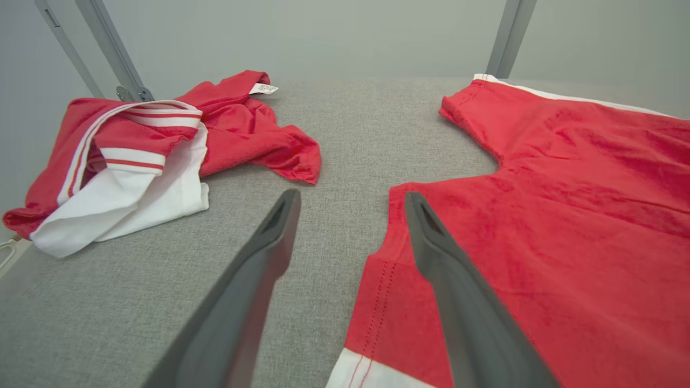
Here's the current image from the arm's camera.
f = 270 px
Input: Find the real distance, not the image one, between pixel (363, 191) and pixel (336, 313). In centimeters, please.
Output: 10
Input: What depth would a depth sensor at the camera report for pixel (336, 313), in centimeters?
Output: 16
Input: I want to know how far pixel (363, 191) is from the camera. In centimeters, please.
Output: 22
